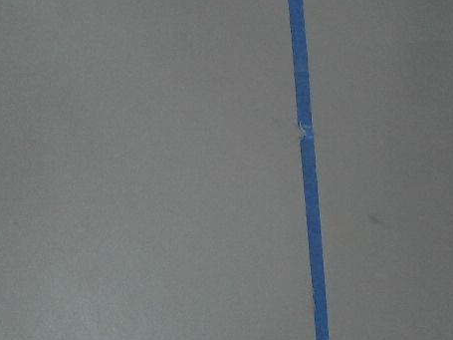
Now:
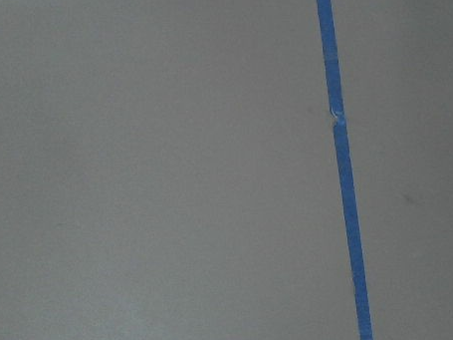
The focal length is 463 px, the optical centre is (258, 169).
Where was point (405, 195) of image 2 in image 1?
[370, 215]
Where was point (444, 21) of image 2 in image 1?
[419, 38]
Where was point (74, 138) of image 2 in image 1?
[33, 137]
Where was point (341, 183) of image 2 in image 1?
[305, 199]
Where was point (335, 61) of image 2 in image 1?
[304, 73]
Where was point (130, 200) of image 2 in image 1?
[89, 204]
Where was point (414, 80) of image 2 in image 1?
[385, 97]
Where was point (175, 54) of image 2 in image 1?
[141, 56]
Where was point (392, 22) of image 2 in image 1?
[366, 36]
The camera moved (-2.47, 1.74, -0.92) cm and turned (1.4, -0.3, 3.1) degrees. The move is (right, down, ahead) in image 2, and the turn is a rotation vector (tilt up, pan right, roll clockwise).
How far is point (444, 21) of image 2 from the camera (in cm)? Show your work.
In image 1: (419, 38)
Lens distortion: small
Corrected for the turn = (419, 38) rotated by (-1.4, 0.3, -3.1) degrees = (414, 41)
Shift in x = 414 - 444 = -30 px
Pixels from centre = 414 - 258 = 156 px
Depth = (focal length × move right - pixels from centre × move ahead) / shift = (463 × (-2.47) - 156 × (-0.92)) / (-30) = (-1143.61 - (-143.52)) / (-30) = -1000.09 / (-30) = 33.3 cm
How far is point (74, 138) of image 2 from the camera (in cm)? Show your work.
In image 1: (33, 137)
Lens distortion: small
Corrected for the turn = (33, 137) rotated by (-1.4, 0.3, -3.1) degrees = (35, 161)
Shift in x = 35 - 74 = -39 px
Pixels from centre = 35 - 258 = -223 px
Depth = (focal length × move right - pixels from centre × move ahead) / shift = (463 × (-2.47) - (-223) × (-0.92)) / (-39) = (-1143.61 - 205.16) / (-39) = -1348.77 / (-39) = 34.6 cm
